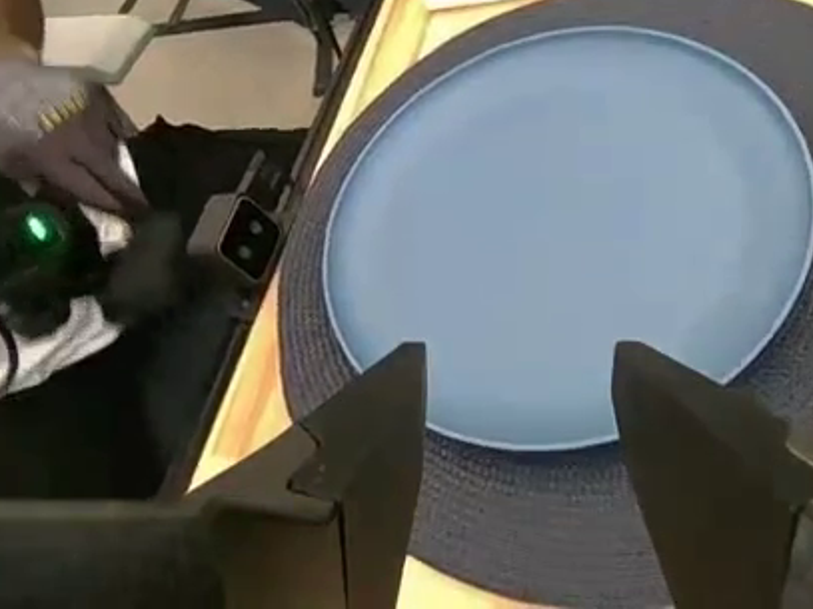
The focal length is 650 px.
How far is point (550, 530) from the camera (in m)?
0.286
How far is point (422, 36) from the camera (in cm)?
50.0
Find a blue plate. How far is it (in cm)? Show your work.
Position in the image: (576, 208)
Opposite edges: (347, 350), (792, 120)
Span in pixels = √((792 - 347)² + (350 - 120)²) = 501 px
Real span ≈ 26.3 cm
Distance from the camera = focal length · real span / span in pixels = 650 · 26.3 / 501 = 34.1 cm
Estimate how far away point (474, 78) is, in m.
0.439
